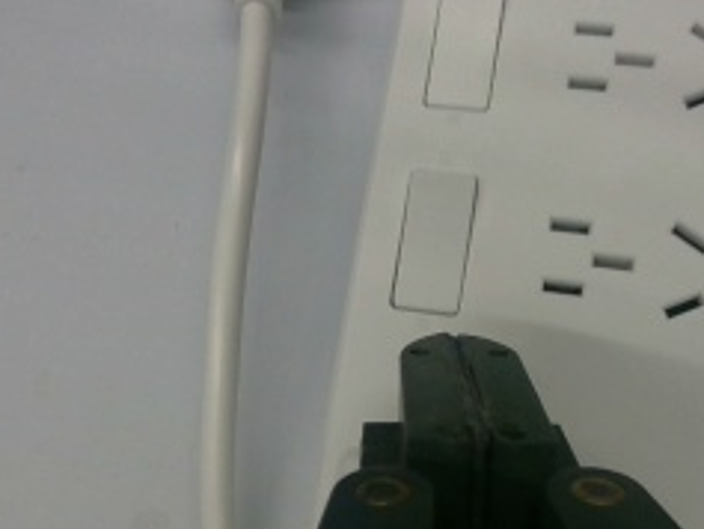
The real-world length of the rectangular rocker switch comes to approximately 28 mm.
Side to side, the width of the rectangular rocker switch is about 13 mm.
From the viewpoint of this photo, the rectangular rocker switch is 129 mm away.
